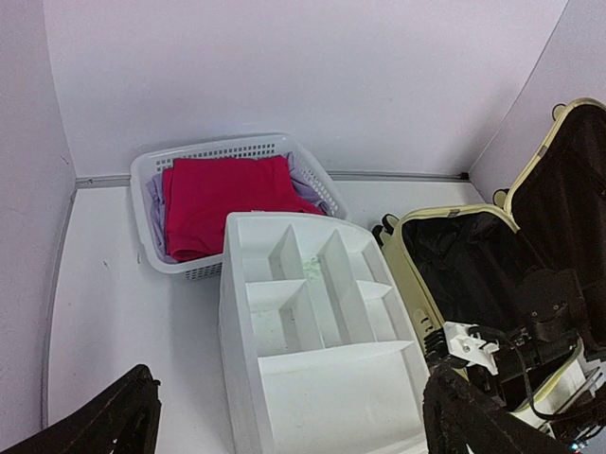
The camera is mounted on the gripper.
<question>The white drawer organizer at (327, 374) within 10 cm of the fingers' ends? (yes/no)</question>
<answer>No</answer>
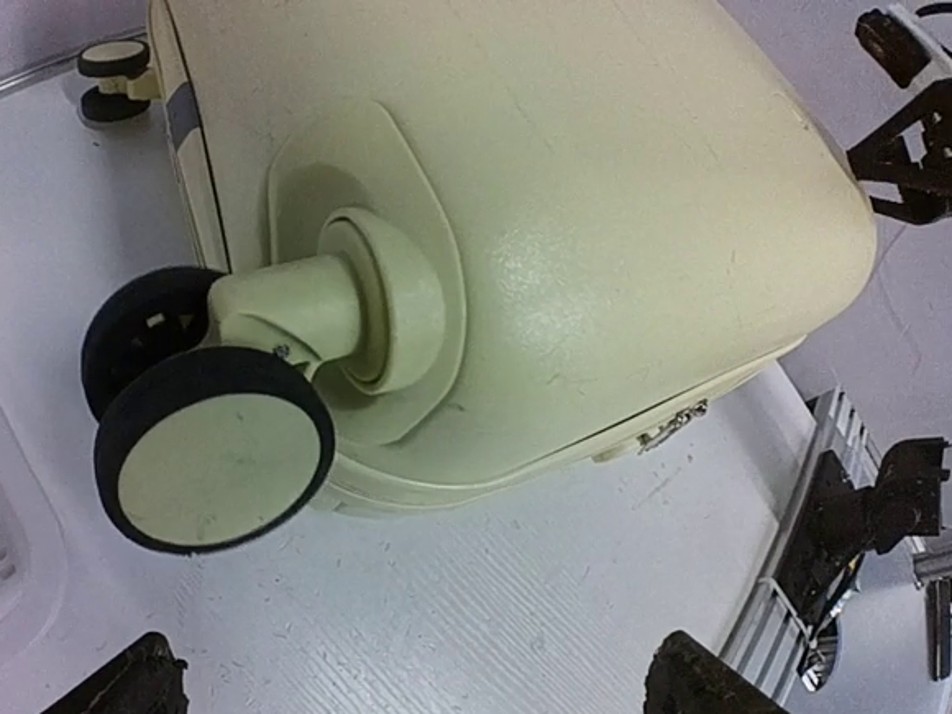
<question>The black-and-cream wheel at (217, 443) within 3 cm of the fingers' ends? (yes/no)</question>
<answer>No</answer>
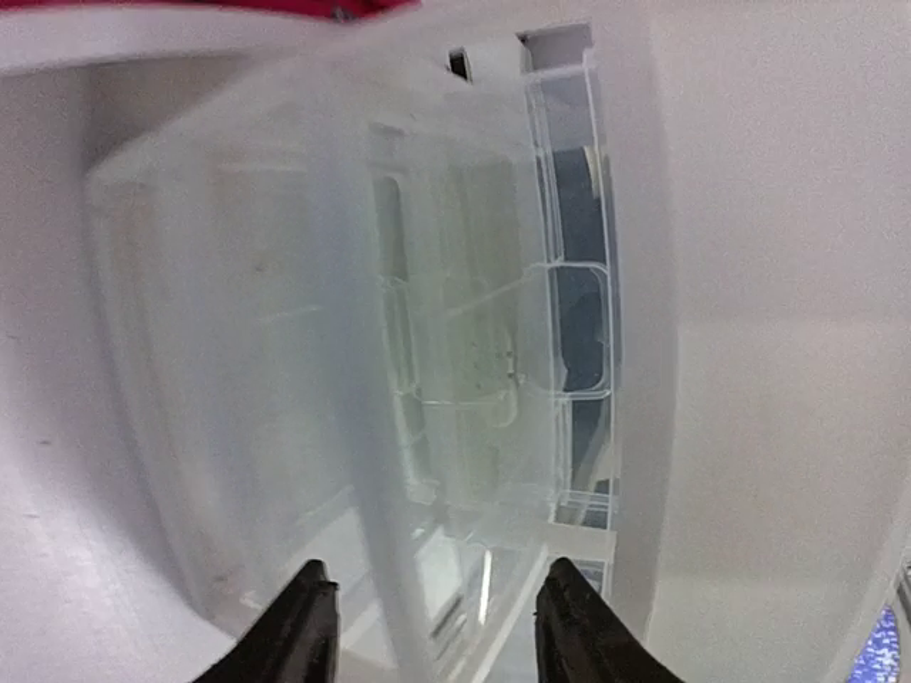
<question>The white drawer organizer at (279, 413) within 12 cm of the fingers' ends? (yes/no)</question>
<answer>No</answer>
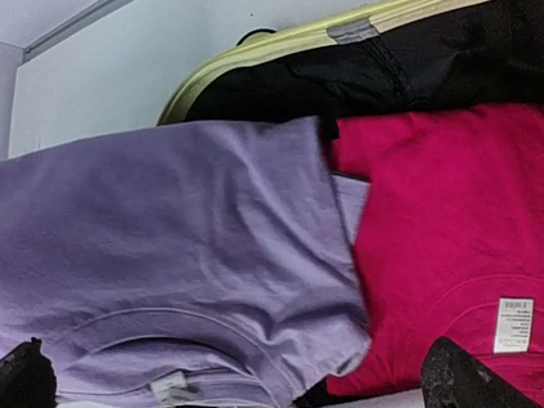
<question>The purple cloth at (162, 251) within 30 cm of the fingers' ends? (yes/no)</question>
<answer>Yes</answer>
